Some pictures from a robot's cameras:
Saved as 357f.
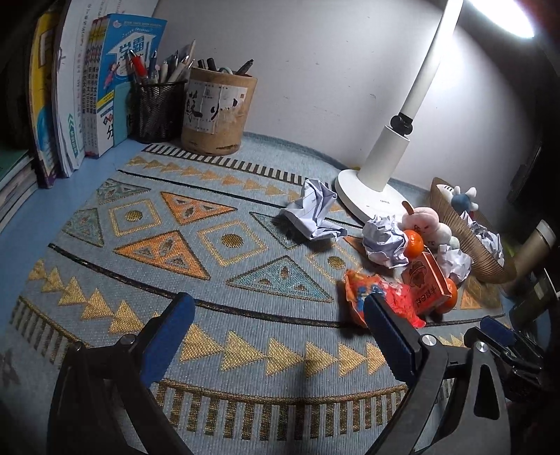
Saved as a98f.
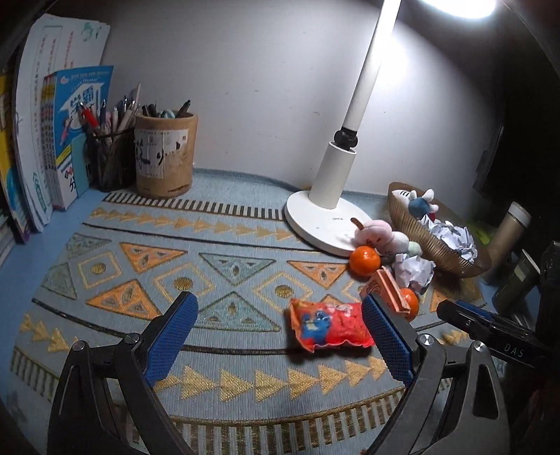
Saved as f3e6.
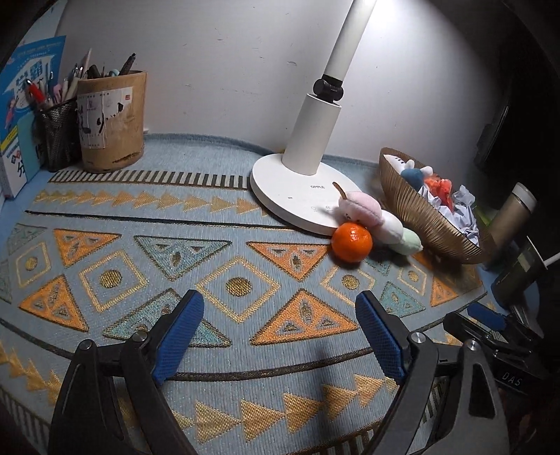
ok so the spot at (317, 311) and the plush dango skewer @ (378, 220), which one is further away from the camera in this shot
plush dango skewer @ (378, 220)
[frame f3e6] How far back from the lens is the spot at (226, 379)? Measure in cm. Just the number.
10.4
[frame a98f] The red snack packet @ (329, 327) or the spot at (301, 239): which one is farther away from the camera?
spot at (301, 239)
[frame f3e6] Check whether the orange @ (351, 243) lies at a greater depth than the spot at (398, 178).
No
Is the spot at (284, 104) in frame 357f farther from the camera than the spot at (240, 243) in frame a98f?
Yes
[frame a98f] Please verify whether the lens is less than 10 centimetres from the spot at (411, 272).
No
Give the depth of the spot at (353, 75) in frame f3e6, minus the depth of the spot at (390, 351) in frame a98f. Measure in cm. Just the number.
17.8
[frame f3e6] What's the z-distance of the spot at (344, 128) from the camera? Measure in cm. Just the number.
31.8
